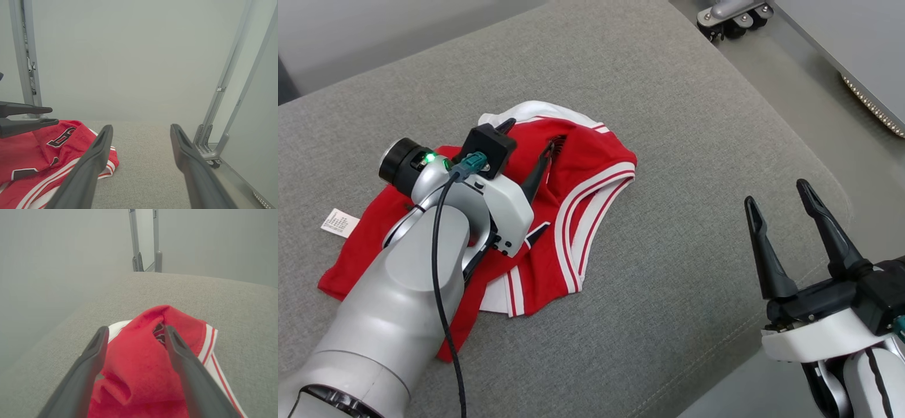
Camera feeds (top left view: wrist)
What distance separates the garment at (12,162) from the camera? 22.0 cm.
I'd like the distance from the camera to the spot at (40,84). 67.6 cm.
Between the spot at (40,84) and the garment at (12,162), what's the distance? 55.6 cm.
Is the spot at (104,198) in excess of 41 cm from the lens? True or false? False.
